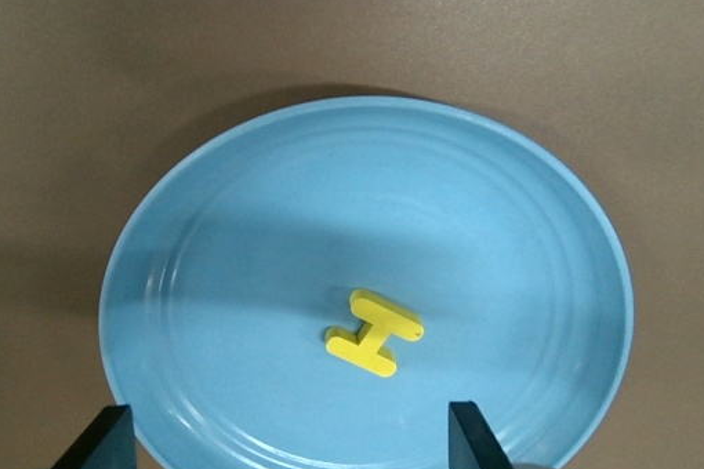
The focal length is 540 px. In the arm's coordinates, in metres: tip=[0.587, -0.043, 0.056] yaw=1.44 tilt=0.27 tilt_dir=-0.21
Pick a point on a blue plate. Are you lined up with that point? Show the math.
Blue plate: at (412, 200)
Where the gripper would land: (301, 313)
Offset right in the image ≈ 0.042 m
Offset up in the image ≈ 0.049 m
Image right, in the arm's axes = (cos(yaw), sin(yaw)) = (cos(1.44), sin(1.44)) = (0.130, 0.991)
Image up, in the arm's axes = (-sin(yaw), cos(yaw)) = (-0.991, 0.130)
Move = offset right × image right + offset up × image up = 0.042 × (0.130, 0.991) + 0.049 × (-0.991, 0.130) = (-0.043, 0.048) m
Target = tip + move = (0.587, -0.043) + (-0.043, 0.048) = (0.544, 0.005) m
Distance to move = √((-0.043)² + 0.048²) = 0.064 m
Lined up (within 0.02 m)? 0.064 ≥ 0.02, so no
